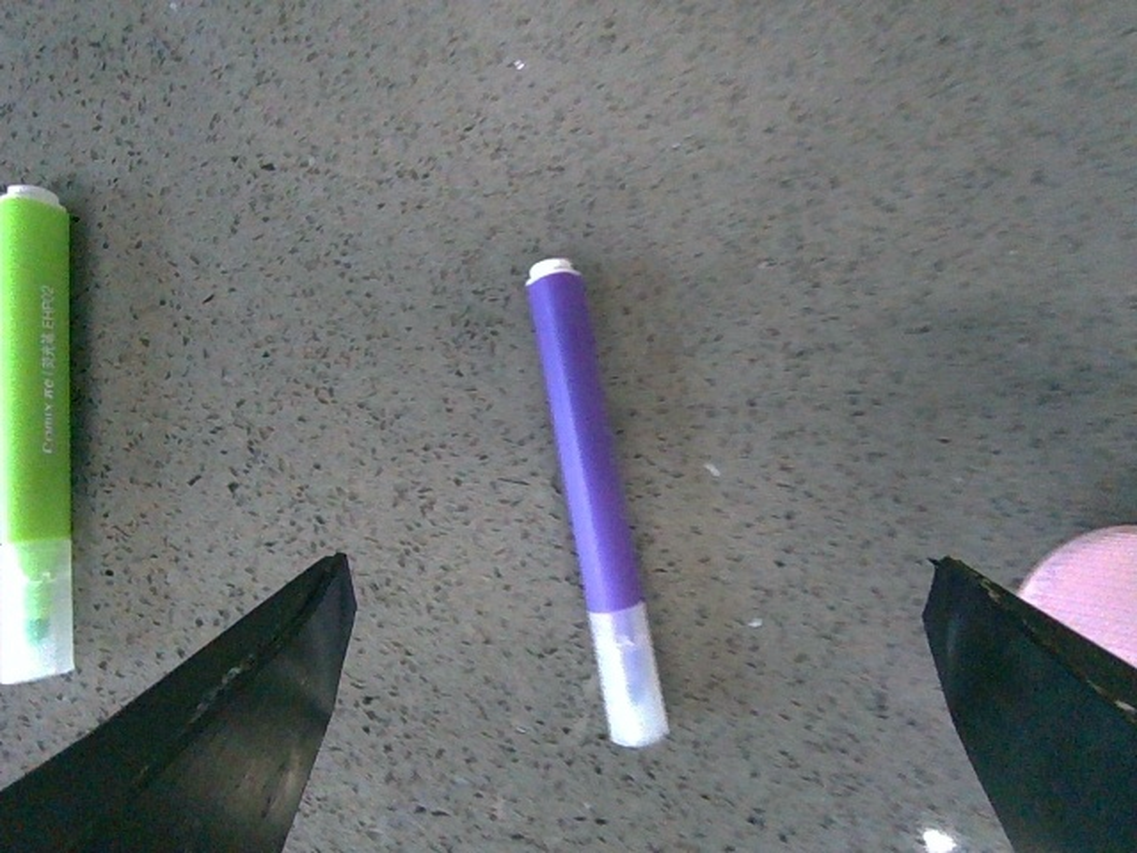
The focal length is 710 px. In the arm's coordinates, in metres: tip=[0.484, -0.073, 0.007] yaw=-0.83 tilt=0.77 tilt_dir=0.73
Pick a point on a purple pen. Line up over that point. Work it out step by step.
Purple pen: at (592, 484)
Spot straight below the gripper: (593, 597)
Offset right in the image: about -0.001 m
Offset up in the image: about 0.029 m
Image right, in the arm's axes = (cos(yaw), sin(yaw)) = (cos(-0.83), sin(-0.83)) = (0.675, -0.738)
Image up, in the arm's axes = (-sin(yaw), cos(yaw)) = (0.738, 0.675)
Move = offset right * image right + offset up * image up = -0.001 * (0.675, -0.738) + 0.029 * (0.738, 0.675) = (0.021, 0.020) m
Goal = tip + move = (0.484, -0.073) + (0.021, 0.020) = (0.505, -0.053) m
Length of the move = sqrt(0.021^2 + 0.020^2) = 0.029 m
Lined up to begin with (within 0.02 m)? 0.029 >= 0.02, so no
